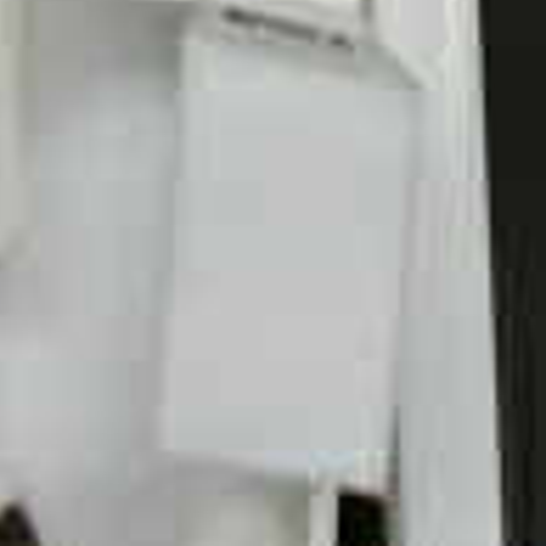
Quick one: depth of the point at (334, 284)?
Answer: 4.4 inches
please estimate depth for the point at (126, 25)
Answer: 7.6 inches
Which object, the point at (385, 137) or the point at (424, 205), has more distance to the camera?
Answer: The point at (424, 205)
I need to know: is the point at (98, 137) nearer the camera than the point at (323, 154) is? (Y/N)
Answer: N
